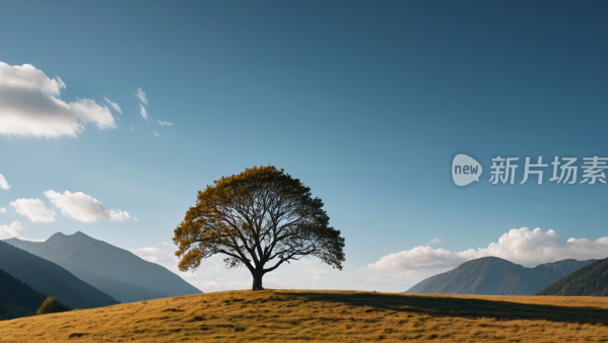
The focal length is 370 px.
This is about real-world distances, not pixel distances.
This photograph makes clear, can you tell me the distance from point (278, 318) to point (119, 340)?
1091cm

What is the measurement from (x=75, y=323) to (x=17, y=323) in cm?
1042

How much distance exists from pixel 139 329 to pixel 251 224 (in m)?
17.8

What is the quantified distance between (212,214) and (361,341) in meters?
24.3

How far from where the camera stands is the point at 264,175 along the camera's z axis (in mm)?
39919

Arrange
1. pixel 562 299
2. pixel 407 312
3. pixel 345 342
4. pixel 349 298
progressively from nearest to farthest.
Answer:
pixel 345 342
pixel 407 312
pixel 349 298
pixel 562 299

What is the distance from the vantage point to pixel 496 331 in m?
23.4

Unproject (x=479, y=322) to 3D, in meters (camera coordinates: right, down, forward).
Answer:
(11.72, 10.31, 26.45)

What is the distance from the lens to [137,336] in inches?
918

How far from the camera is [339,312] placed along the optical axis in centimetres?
2972

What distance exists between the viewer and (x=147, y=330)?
25.0m

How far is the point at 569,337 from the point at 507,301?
2142cm

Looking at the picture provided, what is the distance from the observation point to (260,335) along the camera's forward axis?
72.9ft

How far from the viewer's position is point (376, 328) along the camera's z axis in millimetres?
24153

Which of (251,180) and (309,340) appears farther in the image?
(251,180)

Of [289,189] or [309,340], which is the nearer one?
[309,340]

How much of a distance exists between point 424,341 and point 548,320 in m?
13.1

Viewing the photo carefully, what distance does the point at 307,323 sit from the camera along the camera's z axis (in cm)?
2568

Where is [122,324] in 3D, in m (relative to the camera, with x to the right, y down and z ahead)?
(-14.19, 12.00, 27.81)

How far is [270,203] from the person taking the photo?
41166mm

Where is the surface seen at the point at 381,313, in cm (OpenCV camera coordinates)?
(580, 1106, 2947)

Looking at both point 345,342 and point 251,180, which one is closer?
point 345,342

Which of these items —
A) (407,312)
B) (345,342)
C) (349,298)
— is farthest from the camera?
(349,298)
